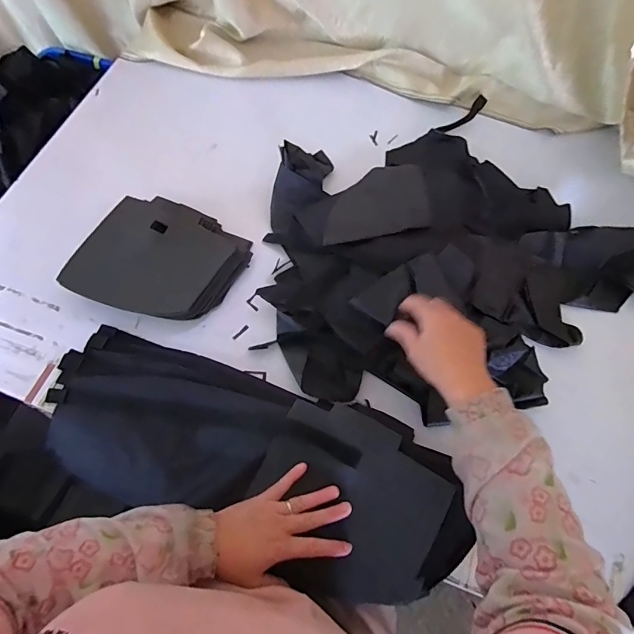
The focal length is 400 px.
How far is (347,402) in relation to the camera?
0.566m

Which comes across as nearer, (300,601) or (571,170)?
(300,601)

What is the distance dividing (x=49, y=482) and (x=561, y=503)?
1.049m

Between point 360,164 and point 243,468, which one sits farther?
point 360,164

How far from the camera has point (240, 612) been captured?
0.344 m

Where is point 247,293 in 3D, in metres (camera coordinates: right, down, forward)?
(-0.112, -0.037, 0.644)

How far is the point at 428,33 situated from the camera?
2.609 ft

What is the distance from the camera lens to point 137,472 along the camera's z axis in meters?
0.544

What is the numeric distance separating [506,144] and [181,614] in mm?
820

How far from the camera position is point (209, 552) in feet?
1.371

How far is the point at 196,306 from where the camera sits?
0.591 metres

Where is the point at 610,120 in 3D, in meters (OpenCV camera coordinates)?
(0.534, -0.358, 0.726)

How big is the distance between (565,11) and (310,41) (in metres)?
0.491

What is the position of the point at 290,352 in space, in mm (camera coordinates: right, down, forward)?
(-39, 53, 593)

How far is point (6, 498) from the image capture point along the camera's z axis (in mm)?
899

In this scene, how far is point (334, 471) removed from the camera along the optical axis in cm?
49.2

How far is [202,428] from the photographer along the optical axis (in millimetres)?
545

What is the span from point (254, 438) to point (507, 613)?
32.0 cm

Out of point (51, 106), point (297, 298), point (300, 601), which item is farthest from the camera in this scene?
point (51, 106)

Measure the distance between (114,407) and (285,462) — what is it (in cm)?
26.1

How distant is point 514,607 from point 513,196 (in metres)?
0.583

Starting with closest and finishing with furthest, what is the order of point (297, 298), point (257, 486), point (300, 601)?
point (300, 601) → point (257, 486) → point (297, 298)

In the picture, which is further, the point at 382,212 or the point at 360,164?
the point at 360,164
